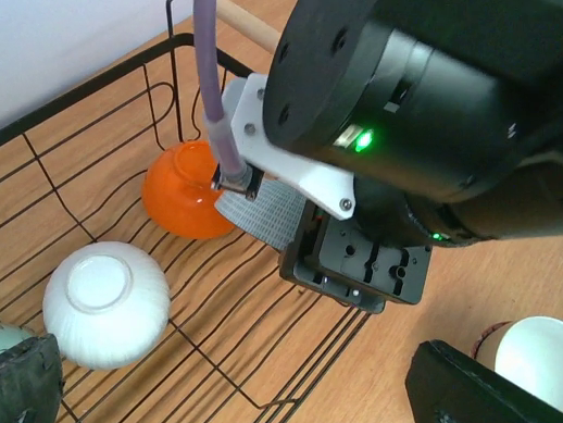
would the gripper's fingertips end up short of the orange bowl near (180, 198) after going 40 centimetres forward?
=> Nope
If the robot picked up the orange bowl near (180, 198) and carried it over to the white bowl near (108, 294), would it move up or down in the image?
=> Down
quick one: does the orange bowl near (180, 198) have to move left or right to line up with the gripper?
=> Right
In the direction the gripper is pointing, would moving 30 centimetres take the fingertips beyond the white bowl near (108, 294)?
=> Yep
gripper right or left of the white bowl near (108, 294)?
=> Right
